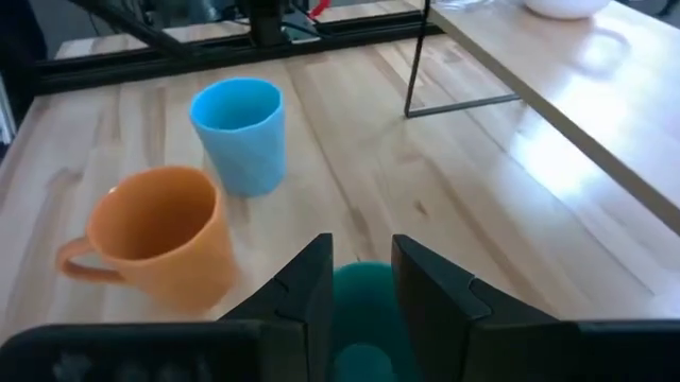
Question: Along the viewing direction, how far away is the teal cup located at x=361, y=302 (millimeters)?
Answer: Roughly 221 millimeters from the viewpoint.

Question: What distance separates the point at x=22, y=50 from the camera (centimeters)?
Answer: 46.9 centimeters, roughly.

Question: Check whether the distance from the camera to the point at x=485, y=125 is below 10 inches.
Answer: no

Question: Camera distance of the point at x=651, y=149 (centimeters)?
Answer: 20.5 centimeters or so.

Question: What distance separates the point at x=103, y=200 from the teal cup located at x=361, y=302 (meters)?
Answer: Approximately 0.191 meters.

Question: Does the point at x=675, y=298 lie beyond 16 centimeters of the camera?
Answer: yes

